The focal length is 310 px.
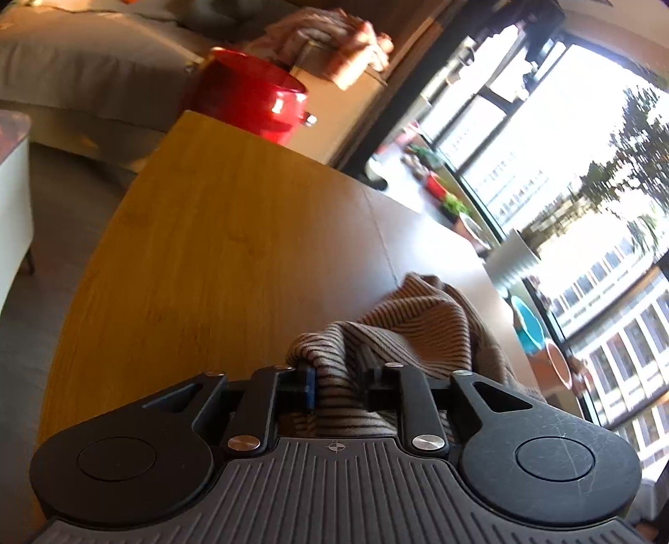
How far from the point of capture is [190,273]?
193 mm

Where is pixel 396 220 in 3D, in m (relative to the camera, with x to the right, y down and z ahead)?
(0.086, -0.078, 0.429)

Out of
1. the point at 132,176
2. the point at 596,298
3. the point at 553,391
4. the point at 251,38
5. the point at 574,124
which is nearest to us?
the point at 132,176

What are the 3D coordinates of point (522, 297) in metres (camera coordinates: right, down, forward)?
(1.331, 0.152, 1.935)

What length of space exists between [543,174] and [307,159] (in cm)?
261.2

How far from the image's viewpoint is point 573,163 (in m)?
1.857

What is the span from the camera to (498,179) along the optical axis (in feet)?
8.449

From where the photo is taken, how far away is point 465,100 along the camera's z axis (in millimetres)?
3072

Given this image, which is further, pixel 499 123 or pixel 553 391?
pixel 499 123

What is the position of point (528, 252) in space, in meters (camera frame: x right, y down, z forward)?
(1.205, -0.145, 1.687)

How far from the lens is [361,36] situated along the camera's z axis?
638mm

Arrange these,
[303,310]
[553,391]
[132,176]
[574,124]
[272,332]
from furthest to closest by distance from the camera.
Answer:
[574,124], [553,391], [132,176], [303,310], [272,332]

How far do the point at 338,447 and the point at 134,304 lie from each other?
154 millimetres

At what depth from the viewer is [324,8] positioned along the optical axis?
108.0cm

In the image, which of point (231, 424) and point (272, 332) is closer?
point (231, 424)

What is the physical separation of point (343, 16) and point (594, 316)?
210.5 cm

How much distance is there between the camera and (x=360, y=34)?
0.638m

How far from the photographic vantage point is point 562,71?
187.1cm

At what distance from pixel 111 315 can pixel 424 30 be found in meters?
1.128

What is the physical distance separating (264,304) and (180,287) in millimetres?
59

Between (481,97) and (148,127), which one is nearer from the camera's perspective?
(148,127)

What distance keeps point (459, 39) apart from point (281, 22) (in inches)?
33.95

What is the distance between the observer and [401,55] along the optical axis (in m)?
0.837
